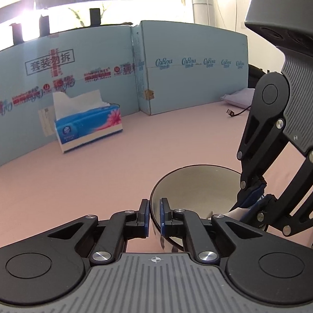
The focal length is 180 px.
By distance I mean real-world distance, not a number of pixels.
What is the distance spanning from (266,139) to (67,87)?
441mm

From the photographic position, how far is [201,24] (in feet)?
5.17

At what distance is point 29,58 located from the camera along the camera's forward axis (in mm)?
299

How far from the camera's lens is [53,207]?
0.22m

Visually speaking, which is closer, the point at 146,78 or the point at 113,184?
the point at 113,184

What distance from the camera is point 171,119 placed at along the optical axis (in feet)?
1.55

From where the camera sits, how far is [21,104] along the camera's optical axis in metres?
0.33

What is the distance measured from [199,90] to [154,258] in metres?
0.56

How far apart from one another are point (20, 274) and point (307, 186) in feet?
0.49

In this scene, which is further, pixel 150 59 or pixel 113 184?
pixel 150 59

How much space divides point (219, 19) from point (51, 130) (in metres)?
2.27

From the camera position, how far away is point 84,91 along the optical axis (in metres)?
0.42

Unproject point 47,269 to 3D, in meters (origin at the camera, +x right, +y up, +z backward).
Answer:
(-0.036, -0.037, -0.043)

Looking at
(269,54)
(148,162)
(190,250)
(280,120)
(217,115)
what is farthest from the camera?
(269,54)

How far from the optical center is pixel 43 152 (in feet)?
1.23

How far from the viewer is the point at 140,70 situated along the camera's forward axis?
46.0 centimetres

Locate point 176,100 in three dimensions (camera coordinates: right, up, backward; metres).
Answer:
(0.060, 0.168, -0.524)

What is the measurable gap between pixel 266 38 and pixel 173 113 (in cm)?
43.5

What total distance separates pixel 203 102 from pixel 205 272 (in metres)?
0.59

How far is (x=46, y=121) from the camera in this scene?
38.9cm

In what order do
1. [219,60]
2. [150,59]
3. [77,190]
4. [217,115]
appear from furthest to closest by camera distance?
[219,60] > [217,115] > [150,59] > [77,190]

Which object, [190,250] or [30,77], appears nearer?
[190,250]

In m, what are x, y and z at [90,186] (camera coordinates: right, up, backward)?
(-0.101, -0.045, -0.260)
